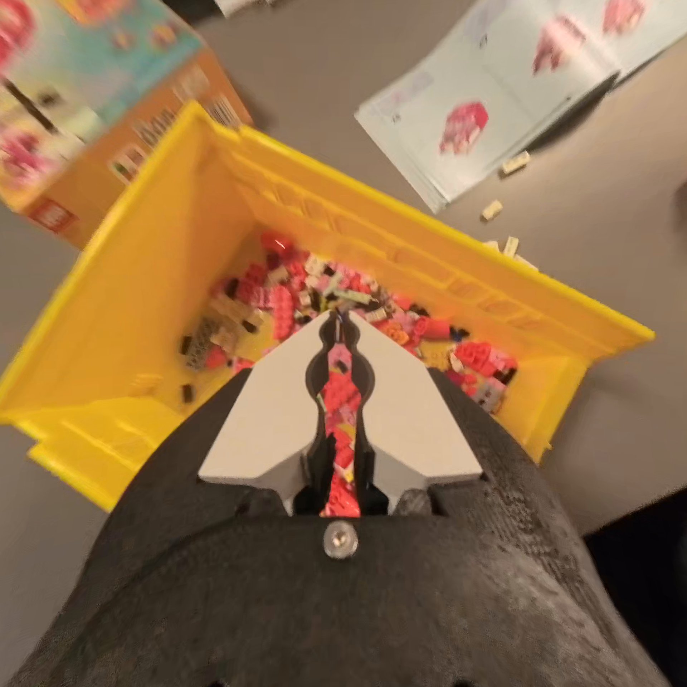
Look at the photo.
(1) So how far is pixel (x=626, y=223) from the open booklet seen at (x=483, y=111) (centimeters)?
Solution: 15.9 centimeters
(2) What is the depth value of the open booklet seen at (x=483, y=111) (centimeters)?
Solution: 26.0 centimeters
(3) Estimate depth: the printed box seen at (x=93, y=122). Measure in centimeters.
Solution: 21.2 centimeters
